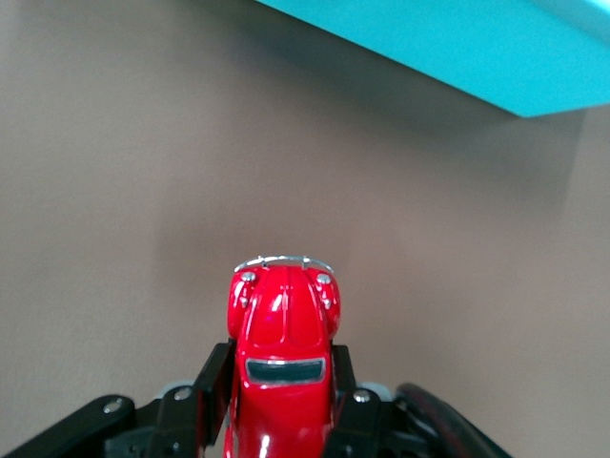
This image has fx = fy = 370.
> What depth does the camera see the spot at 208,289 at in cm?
From the viewpoint of this photo, the spot at 208,289 is 20.0 cm away.
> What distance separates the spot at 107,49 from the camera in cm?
From the viewpoint of this photo, the spot at 107,49 is 18.0 cm away.
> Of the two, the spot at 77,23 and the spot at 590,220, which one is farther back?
In terms of distance to the camera, between the spot at 77,23 and the spot at 590,220 the larger belongs to the spot at 590,220.
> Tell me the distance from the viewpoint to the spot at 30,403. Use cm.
From where the picture was taken, the spot at 30,403 is about 17.9 cm away.
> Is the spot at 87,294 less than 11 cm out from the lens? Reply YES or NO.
NO
